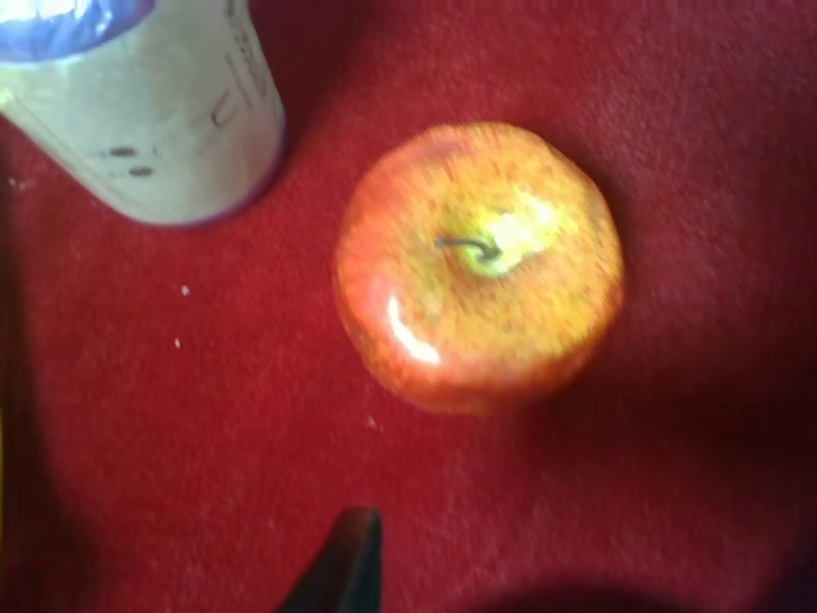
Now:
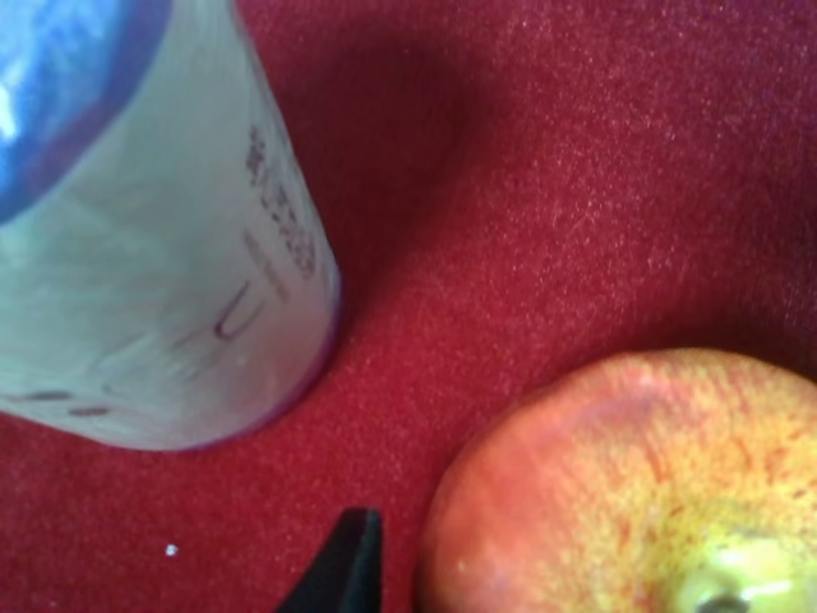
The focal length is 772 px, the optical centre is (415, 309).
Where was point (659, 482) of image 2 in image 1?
[451, 182]
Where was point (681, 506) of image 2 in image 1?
[463, 195]
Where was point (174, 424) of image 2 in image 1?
[185, 192]
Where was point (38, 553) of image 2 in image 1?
[96, 294]
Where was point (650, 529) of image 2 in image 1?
[446, 205]
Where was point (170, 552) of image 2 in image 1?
[184, 292]
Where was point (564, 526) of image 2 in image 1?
[403, 204]
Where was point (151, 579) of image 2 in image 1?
[173, 306]
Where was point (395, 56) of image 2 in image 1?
out of view
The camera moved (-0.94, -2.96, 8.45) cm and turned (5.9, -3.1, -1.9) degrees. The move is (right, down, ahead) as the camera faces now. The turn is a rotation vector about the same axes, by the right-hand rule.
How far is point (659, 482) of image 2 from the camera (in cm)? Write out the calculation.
In image 1: (451, 182)
Lens distortion: small
Without the rotation = (451, 182) rotated by (-5.9, 3.1, 1.9) degrees = (495, 264)
Parallax in y = 264 - 482 = -218 px
Pixels from centre = 264 - 309 = -45 px
Depth = (focal length · move down - pixels from centre · move ahead) / parallax = (772 · (-2.96) - (-45) · 8.45) / (-218) = (-2285.12 - (-380.25)) / (-218) = -1904.87 / (-218) = 8.7 cm
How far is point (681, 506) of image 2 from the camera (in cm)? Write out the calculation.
In image 1: (463, 195)
Lens distortion: small
Without the rotation = (463, 195) rotated by (-5.9, 3.1, 1.9) degrees = (507, 277)
Parallax in y = 277 - 506 = -229 px
Pixels from centre = 277 - 309 = -32 px
Depth = (focal length · move down - pixels from centre · move ahead) / parallax = (772 · (-2.96) - (-32) · 8.45) / (-229) = (-2285.12 - (-270.4)) / (-229) = -2014.72 / (-229) = 8.8 cm
